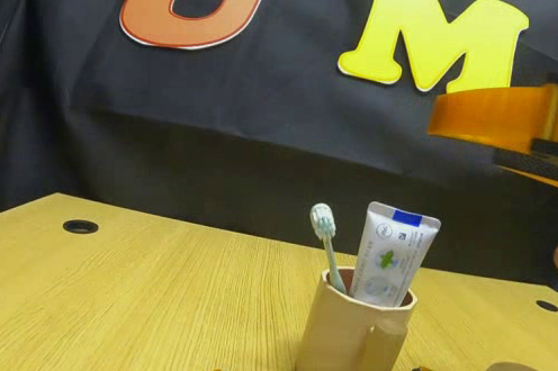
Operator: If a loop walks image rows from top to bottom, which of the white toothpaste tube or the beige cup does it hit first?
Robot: the white toothpaste tube
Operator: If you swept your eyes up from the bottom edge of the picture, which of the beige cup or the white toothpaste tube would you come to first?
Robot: the beige cup
